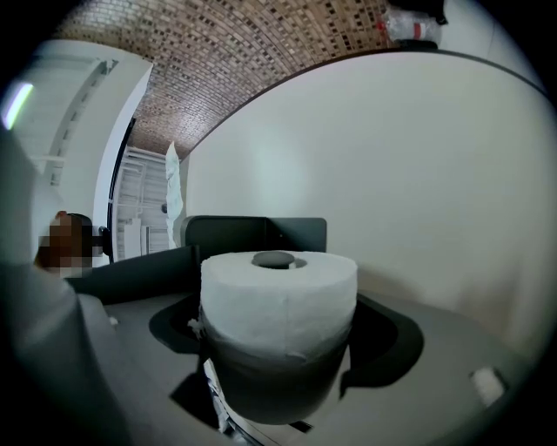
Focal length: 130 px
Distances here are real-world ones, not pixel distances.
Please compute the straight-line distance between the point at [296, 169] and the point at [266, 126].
My estimate is 9.4 cm.
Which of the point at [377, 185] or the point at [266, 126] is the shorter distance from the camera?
I'd say the point at [377, 185].
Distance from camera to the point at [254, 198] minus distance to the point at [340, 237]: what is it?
About 6.6 cm further away.
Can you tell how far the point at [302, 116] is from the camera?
I'd estimate 13.7 cm.
